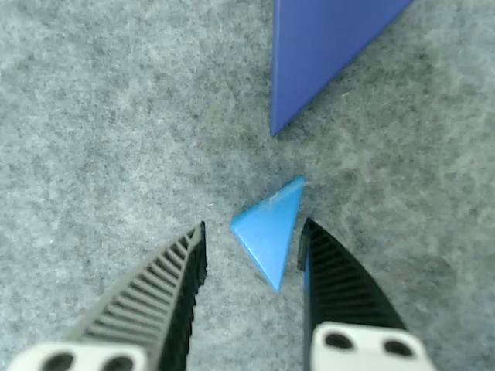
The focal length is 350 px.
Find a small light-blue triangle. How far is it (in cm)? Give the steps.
Pixel: (269, 232)
Edge pixels: (233, 220), (292, 234)
Size in pixels = √((292 - 233)² + (234 - 220)²) = 61 px
Actual size ≈ 2.4 cm
Depth = focal length · actual size / size in pixels = 350 · 2.4 / 61 = 13.8 cm
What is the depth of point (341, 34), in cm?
12.0
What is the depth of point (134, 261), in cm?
14.8
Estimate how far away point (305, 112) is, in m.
0.135
